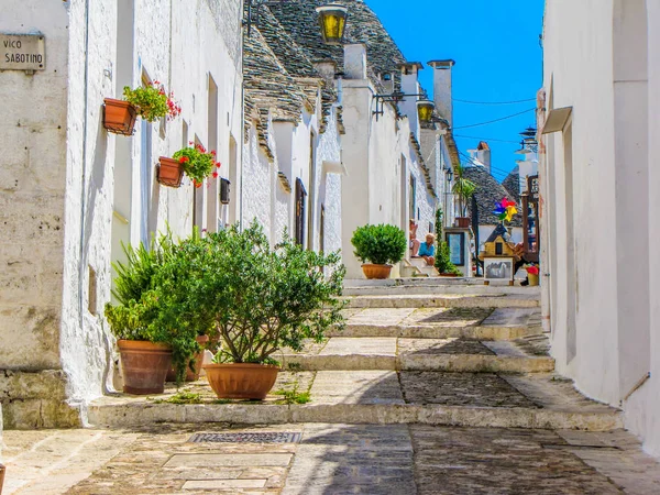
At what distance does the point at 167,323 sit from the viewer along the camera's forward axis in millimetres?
8695

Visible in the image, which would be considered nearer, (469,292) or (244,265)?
(244,265)

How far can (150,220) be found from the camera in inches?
448

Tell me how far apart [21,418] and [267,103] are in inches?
560

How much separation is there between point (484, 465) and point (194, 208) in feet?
29.8

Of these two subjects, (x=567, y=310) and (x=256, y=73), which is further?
(x=256, y=73)

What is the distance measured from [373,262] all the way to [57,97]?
18472mm

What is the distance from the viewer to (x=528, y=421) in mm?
7875

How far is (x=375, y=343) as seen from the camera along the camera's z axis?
12492mm

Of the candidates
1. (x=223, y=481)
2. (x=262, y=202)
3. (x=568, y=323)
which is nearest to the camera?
(x=223, y=481)

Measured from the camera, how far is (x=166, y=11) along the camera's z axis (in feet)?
39.5

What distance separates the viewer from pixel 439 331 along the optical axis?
43.0ft

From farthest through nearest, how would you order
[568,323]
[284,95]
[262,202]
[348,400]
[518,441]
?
[284,95], [262,202], [568,323], [348,400], [518,441]

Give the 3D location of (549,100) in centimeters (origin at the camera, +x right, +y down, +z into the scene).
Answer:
(256, -171, 1292)

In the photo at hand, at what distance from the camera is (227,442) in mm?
7066

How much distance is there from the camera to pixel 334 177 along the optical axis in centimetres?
2881

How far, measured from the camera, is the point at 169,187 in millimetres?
12211

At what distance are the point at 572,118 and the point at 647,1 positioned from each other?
3.61 metres

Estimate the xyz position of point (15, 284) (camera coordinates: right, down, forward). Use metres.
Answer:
(-2.23, 0.26, 7.87)

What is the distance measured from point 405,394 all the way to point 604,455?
275cm

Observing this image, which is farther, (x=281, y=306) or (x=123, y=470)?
(x=281, y=306)

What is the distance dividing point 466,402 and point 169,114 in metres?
5.07

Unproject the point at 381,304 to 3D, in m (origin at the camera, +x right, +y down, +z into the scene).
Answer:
(0.77, 0.85, 16.61)
